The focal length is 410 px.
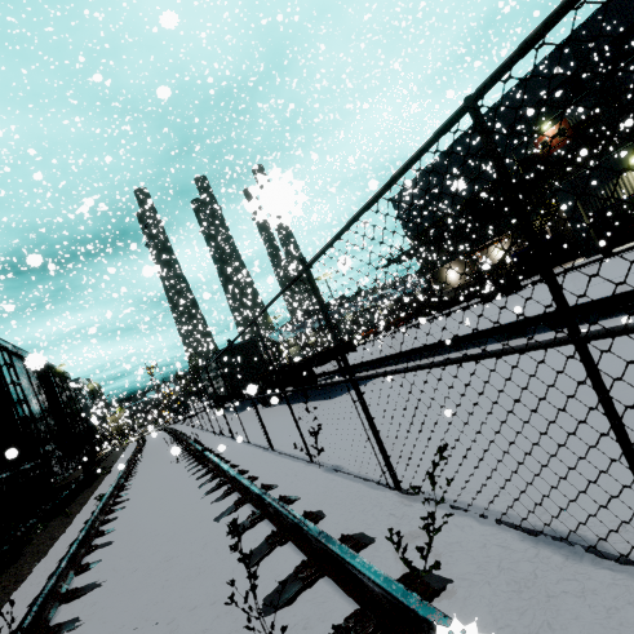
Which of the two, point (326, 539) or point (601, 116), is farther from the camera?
point (601, 116)

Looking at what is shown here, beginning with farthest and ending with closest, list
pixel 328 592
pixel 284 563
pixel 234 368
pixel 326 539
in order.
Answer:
pixel 234 368, pixel 284 563, pixel 326 539, pixel 328 592

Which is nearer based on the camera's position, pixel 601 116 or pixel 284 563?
pixel 284 563

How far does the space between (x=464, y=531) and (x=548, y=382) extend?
172 inches

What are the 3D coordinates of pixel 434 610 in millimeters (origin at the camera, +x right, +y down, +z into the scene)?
(446, 1117, 1543)

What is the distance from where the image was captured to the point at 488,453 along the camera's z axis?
3.56 m

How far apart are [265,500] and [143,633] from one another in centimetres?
134

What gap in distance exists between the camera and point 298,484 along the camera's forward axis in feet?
14.9

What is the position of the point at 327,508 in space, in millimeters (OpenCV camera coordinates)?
(89, 1643, 3494)

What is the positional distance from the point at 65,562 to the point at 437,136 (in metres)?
5.54

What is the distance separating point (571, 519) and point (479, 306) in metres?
27.1

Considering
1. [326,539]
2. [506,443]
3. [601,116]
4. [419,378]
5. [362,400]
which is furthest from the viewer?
[601,116]

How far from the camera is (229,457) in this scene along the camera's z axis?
26.4ft

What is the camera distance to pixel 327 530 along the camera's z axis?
3.07 meters

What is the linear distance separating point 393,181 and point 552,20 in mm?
967

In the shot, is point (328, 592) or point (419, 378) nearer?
point (328, 592)

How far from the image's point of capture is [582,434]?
128 inches

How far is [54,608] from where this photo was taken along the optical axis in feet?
12.1

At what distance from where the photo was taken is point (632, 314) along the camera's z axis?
1.40 meters

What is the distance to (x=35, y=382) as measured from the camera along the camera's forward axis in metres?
13.4

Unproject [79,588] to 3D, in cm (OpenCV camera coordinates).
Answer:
(-234, 269, 400)

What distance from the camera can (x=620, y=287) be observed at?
8854mm

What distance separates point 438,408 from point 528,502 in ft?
11.8
